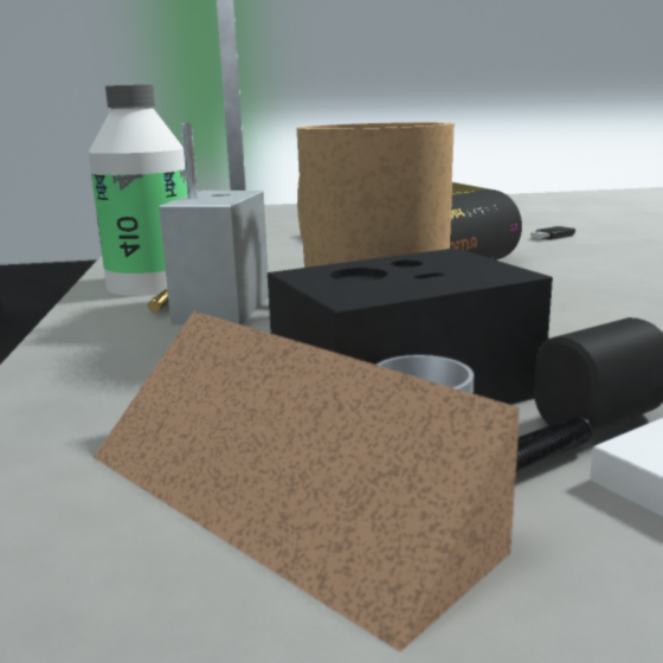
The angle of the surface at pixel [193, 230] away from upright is 0°.
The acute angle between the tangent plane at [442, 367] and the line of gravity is 0°.
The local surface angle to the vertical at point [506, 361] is 0°.
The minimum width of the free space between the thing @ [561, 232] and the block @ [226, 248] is 268 millimeters.
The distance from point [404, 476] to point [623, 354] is 107 millimeters.
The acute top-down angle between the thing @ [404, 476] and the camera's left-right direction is 44°.
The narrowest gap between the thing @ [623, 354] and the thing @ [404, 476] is 70 millimeters.
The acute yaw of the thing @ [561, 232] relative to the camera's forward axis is 58°.
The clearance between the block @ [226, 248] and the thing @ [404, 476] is 114 millimeters.
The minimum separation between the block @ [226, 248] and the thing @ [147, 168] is 27 millimeters.
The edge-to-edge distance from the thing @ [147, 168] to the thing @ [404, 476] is 200 millimeters.
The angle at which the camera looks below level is 18°.
